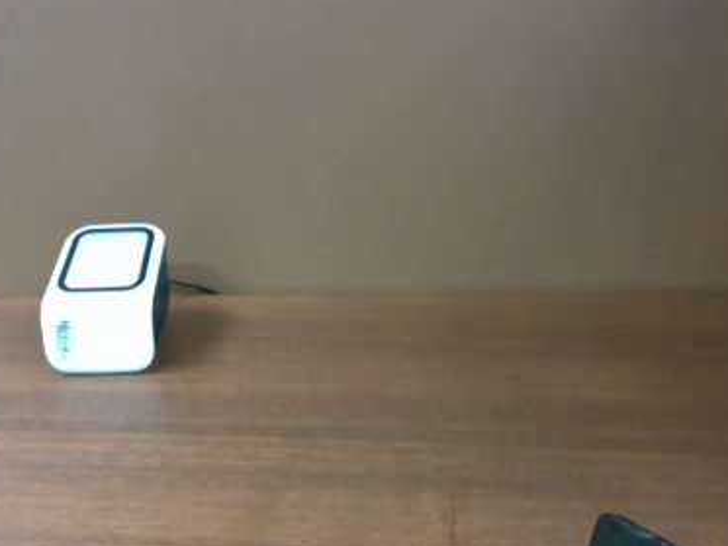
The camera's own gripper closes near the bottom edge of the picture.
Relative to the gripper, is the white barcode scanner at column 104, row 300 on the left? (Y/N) Y
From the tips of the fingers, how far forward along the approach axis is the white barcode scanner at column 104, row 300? 15.0 in
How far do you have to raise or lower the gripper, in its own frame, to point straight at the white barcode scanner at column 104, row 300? 5.0 in down
